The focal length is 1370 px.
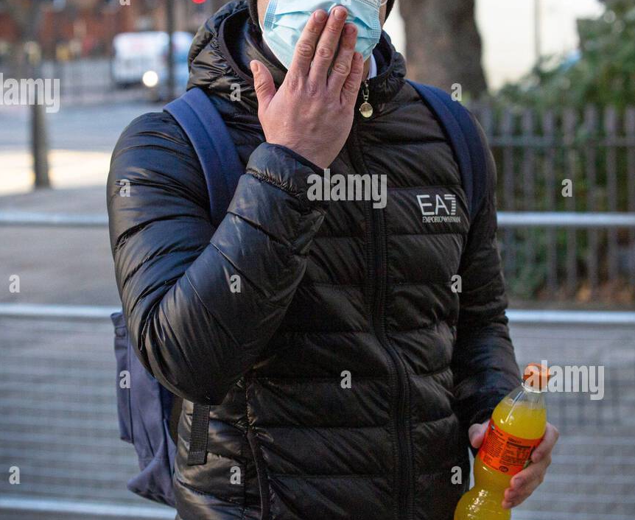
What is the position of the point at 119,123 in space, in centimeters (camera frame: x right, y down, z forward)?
(-472, -326, 3278)

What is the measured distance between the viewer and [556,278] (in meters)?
10.0

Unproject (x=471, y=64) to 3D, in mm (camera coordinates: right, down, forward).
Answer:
(1260, -1605, 11202)

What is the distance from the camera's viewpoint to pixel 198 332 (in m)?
2.10

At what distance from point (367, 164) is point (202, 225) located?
322 mm

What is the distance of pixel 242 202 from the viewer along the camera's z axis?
2115mm

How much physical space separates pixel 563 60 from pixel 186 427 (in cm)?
1024

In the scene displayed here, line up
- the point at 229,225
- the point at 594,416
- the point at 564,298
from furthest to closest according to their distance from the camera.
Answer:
the point at 564,298
the point at 594,416
the point at 229,225

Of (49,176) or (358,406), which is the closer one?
(358,406)

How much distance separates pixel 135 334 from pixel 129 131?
376 millimetres

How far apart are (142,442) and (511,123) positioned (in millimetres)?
7757

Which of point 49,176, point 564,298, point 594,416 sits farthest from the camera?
point 49,176

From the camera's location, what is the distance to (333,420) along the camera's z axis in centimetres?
229

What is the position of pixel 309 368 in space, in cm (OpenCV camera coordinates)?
(-1, 18, 228)

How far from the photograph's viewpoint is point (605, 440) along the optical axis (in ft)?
17.7

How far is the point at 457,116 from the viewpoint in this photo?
2.58 m

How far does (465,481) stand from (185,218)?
28.9 inches

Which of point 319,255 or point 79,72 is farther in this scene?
point 79,72

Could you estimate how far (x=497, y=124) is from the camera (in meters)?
10.3

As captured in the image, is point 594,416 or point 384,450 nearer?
point 384,450

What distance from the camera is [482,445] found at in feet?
8.11

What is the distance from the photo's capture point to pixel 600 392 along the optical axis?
16.4ft

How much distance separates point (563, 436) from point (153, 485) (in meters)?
3.28
